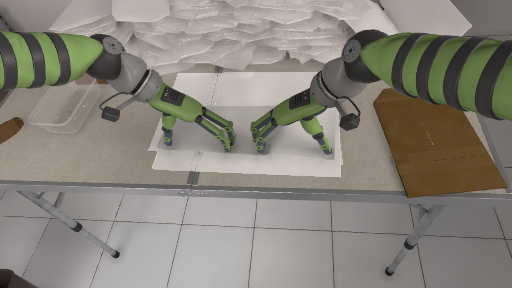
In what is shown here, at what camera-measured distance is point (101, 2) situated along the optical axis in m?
1.041

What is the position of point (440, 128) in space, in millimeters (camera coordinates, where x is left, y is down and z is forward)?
(-383, -32, 684)

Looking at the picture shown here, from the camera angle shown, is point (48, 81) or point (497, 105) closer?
point (497, 105)

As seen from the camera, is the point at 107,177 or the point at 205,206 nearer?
the point at 107,177

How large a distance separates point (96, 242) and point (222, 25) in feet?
2.965

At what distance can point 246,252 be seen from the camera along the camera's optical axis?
4.229 ft

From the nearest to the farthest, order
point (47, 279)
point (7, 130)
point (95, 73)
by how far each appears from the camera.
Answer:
1. point (95, 73)
2. point (7, 130)
3. point (47, 279)

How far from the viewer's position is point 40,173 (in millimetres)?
744

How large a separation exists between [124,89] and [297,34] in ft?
1.537

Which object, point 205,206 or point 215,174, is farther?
point 205,206

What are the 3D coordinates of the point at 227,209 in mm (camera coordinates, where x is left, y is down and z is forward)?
(122, 280, 1408)

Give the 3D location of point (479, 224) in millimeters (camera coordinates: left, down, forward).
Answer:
(-846, 305, 1247)

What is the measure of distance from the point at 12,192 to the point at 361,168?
1689mm

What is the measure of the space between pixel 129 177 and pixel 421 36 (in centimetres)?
60.0

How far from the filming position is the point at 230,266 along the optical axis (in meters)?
1.265

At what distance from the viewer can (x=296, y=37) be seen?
844mm

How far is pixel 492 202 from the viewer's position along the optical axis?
597 millimetres

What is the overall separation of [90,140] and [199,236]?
0.705m

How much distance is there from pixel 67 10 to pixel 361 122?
0.995 meters

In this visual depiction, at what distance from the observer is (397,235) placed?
1.259 m

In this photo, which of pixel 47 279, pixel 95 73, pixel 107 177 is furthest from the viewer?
pixel 47 279

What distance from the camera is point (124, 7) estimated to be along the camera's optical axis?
895 mm

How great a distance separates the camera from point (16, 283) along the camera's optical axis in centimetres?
107.3
